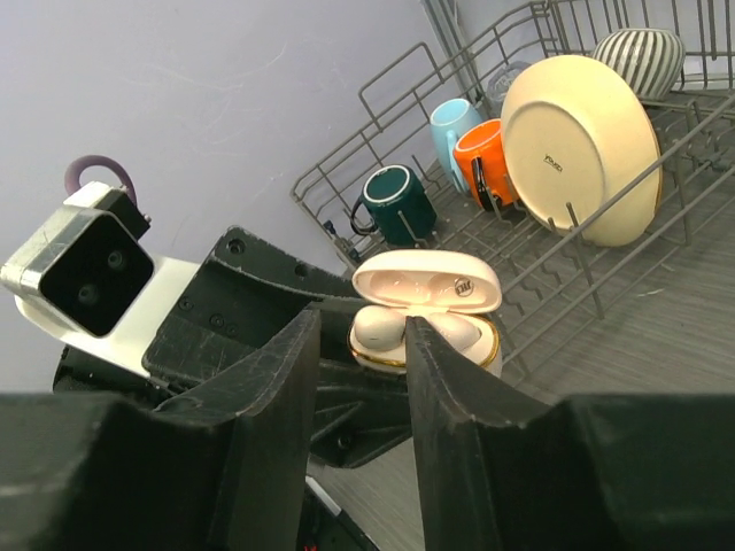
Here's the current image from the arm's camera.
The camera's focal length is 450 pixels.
To bring the tool in line with the rack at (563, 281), nudge it right.
Along the tool axis, the charging case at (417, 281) sits beyond the tool tip by 0.7 inches.
The pale earbud at (379, 324) sits 0.3 inches from the gripper's fingertips.
The sideways correction needed to align the end effector with the charging case is 0.8 inches to the right.
The rack lies ahead of the gripper tips, along the gripper axis, by 9.8 inches.
